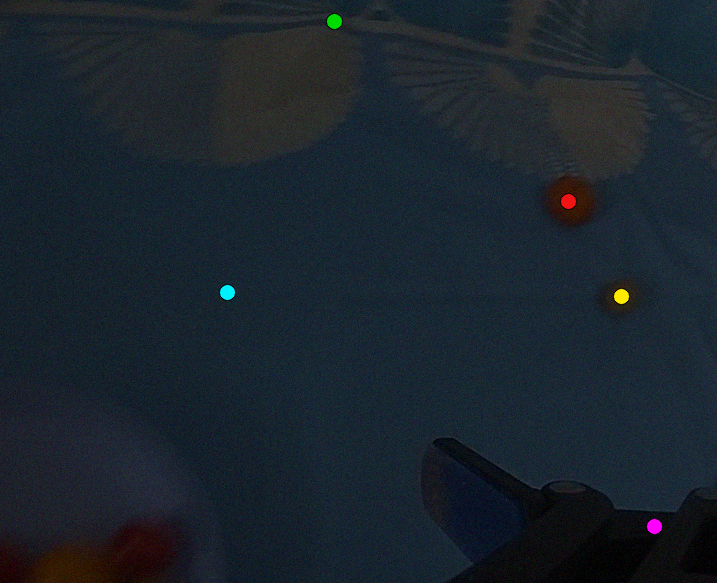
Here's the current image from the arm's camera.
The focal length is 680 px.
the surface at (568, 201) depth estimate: 48.5 cm
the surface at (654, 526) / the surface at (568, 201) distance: 42.0 cm
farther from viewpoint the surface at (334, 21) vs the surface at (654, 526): The surface at (334, 21)
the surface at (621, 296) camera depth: 45.6 cm
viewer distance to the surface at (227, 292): 39.6 cm
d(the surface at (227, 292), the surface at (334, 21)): 27.6 cm
